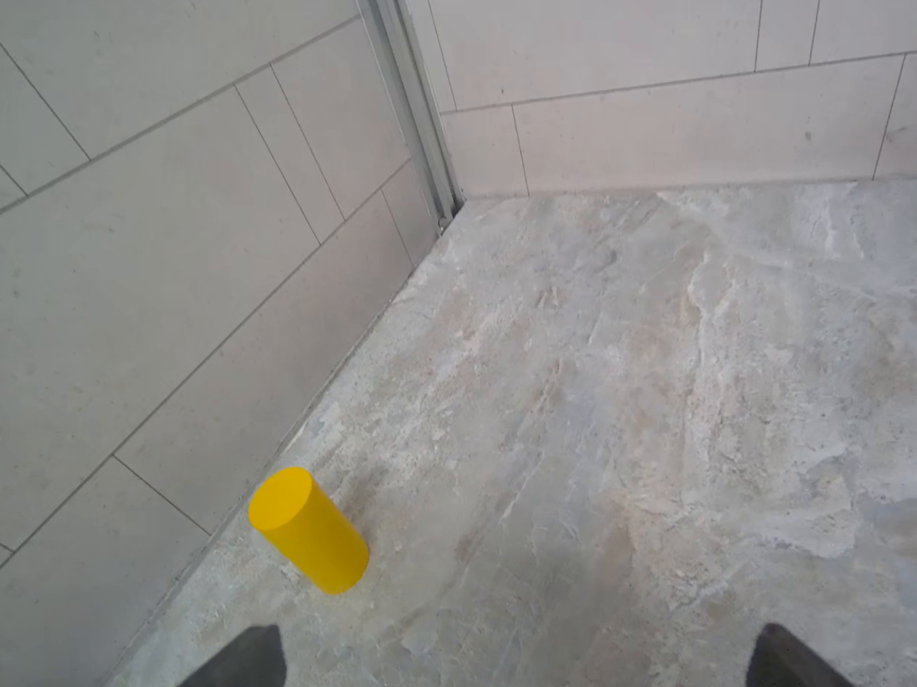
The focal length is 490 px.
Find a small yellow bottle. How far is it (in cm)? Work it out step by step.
Position in the image: (294, 513)
Edges: (264, 482), (360, 578)
Apparent span = √((360 − 264)² + (578 − 482)²) = 136 px
Physical span ≈ 6.3 cm
Depth = focal length × physical span / apparent span = 490 × 6.3 / 136 = 22.7 cm
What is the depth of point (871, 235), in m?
0.330
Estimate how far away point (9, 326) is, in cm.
25.0
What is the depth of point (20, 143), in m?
0.247
